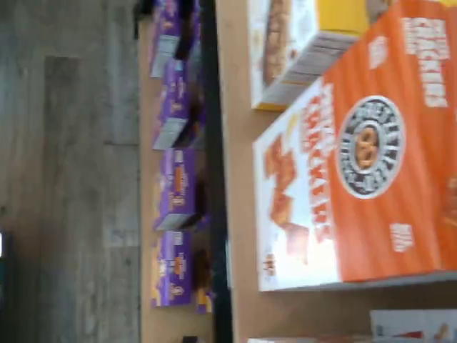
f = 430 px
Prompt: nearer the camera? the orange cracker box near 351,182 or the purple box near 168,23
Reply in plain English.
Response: That would be the orange cracker box.

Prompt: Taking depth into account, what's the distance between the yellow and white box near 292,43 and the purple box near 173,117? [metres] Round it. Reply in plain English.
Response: I get 0.58 m.

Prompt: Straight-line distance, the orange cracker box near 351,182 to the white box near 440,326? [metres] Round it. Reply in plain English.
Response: Just about 0.16 m.

